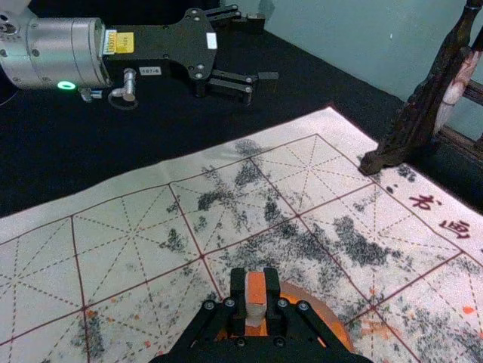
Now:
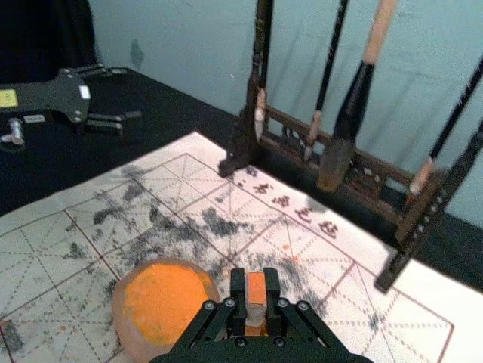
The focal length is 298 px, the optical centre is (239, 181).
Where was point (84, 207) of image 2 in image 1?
[190, 185]
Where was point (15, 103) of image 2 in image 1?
[132, 50]
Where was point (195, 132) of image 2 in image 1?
[329, 108]
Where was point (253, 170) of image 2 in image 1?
[410, 172]
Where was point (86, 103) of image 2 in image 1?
[211, 56]
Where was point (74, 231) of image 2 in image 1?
[175, 214]
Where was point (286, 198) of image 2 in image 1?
[464, 225]
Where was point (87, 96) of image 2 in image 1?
[214, 47]
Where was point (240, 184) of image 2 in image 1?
[389, 190]
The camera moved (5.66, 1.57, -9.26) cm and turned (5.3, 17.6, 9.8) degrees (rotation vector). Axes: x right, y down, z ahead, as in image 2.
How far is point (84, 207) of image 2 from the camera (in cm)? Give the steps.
Same point in image 1: (190, 185)
Lens distortion: small
Corrected for the turn = (190, 185) rotated by (-5.3, -17.6, -9.8) degrees = (91, 232)
Disparity in y = 232 - 207 = 25 px
Pixels from centre = 232 - 181 = 51 px
Depth = (focal length · move down - pixels from centre · move ahead) / disparity = (298 · 1.57 - 51 · (-9.26)) / 25 = (467.86 - (-472.26)) / 25 = 940.12 / 25 = 37.6 cm
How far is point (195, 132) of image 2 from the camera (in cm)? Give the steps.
Same point in image 1: (329, 108)
Lens distortion: small
Corrected for the turn = (329, 108) rotated by (-5.3, -17.6, -9.8) degrees = (224, 133)
Disparity in x = 224 - 195 = 29 px
Pixels from centre = 224 - 239 = -15 px
Depth = (focal length · move right - pixels from centre · move ahead) / disparity = (298 · 5.66 - (-15) · (-9.26)) / 29 = (1686.68 - 138.9) / 29 = 1547.78 / 29 = 53.4 cm
